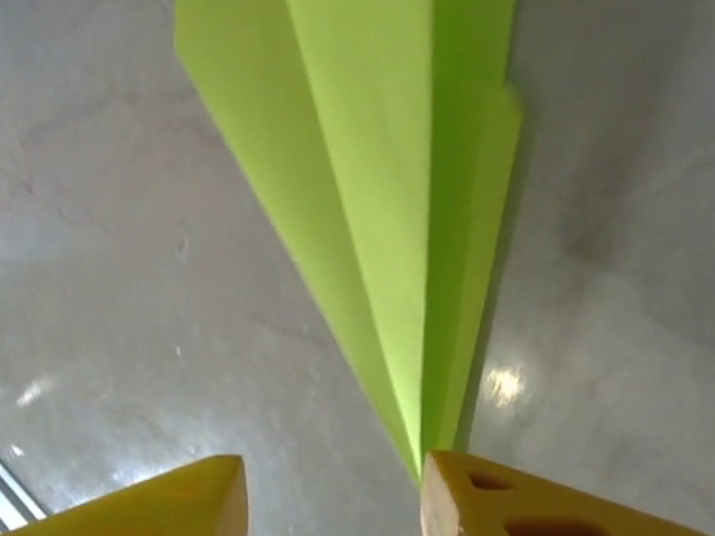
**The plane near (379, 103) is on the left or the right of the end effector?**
Right.

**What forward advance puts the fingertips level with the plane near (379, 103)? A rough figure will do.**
7 cm.

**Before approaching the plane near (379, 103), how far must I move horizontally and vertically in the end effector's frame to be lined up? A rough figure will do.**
1 cm right, then 4 cm up.

